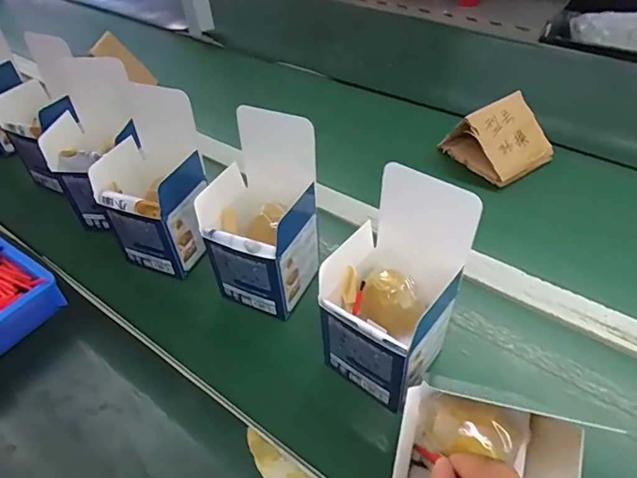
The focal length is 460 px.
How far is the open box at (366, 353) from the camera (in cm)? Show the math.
Opposite edges: (439, 179), (358, 387)
Physical size: about 18.0 cm
Apparent size = sqrt((439 - 358)^2 + (387 - 179)^2) = 223 px
Depth = focal length * physical size / apparent size = 460 * 18.0 / 223 = 37.1 cm
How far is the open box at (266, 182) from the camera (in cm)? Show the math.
Opposite edges: (256, 107), (256, 309)
Physical size: about 19.7 cm
Apparent size = 309 - 107 = 202 px
Depth = focal length * physical size / apparent size = 460 * 19.7 / 202 = 44.9 cm
